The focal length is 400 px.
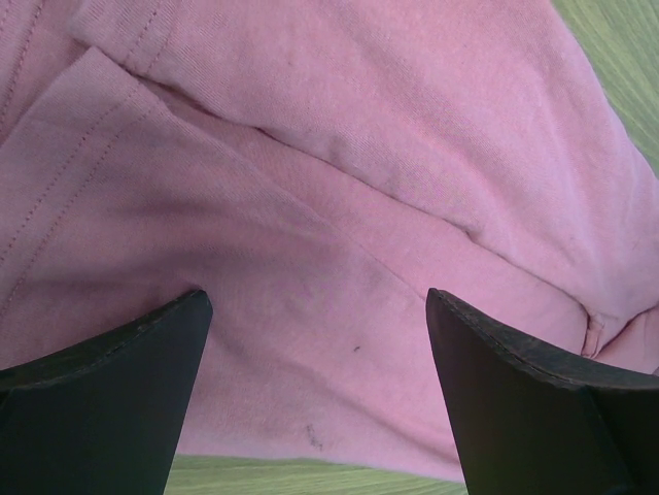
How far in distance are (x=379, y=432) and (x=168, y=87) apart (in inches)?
7.95

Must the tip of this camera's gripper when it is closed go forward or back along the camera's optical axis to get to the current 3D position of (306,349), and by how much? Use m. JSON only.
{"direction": "forward", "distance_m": 0.034}

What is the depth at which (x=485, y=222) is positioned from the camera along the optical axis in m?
0.20

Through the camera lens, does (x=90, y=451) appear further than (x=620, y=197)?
No

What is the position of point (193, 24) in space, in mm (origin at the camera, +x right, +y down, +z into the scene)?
(-38, -63, 109)

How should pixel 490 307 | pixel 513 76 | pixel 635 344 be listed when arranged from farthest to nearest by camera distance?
1. pixel 635 344
2. pixel 490 307
3. pixel 513 76

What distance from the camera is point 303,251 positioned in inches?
6.60

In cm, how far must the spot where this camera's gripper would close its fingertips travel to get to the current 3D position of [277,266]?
2.4

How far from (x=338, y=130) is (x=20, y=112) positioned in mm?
94

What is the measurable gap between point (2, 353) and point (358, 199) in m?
0.14

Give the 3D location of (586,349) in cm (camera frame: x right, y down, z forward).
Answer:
(21.5, 8.1, 33.8)

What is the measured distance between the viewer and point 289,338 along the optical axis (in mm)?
177

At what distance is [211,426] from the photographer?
17.0 centimetres

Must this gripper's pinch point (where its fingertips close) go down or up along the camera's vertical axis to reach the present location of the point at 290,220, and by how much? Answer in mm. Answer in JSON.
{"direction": "up", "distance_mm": 29}

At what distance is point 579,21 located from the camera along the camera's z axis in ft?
0.70

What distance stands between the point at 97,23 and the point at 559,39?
0.19 meters

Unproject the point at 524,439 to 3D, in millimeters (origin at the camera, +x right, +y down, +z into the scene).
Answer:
(36, 35, 75)

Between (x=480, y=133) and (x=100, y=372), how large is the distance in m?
0.17

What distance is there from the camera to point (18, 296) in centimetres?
12.0

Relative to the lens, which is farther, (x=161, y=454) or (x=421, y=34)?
(x=421, y=34)

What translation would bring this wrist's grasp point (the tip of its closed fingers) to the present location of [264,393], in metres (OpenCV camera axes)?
(-0.025, 0.046, 0.029)

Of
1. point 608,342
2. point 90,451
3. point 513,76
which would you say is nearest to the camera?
point 90,451

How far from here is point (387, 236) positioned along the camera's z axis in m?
0.19

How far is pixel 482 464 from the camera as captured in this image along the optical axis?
3.80 inches

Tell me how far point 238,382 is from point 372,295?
0.07 m

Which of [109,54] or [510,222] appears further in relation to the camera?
[510,222]

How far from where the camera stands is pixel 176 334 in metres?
0.12
